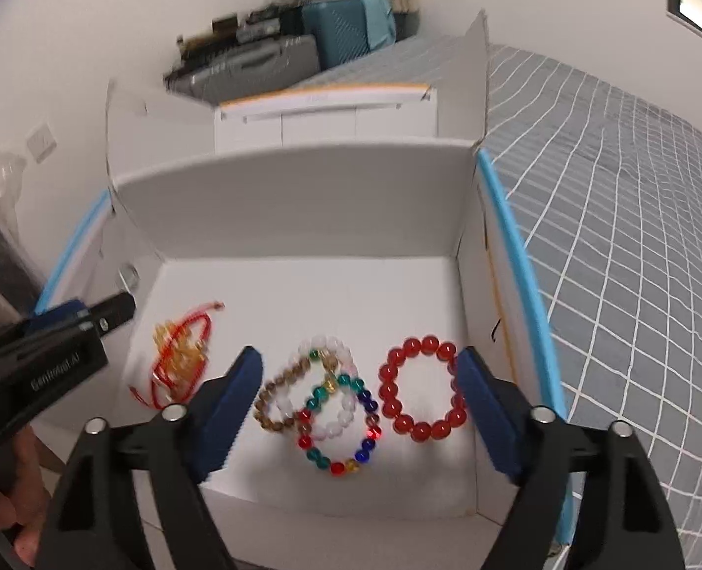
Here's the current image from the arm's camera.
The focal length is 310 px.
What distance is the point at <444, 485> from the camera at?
About 6.5 inches
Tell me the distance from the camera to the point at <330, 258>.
About 11.3 inches
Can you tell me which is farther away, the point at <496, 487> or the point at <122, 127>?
The point at <122, 127>
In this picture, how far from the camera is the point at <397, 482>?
About 6.7 inches
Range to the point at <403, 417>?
About 7.5 inches
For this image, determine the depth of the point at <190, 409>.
About 2.9 inches
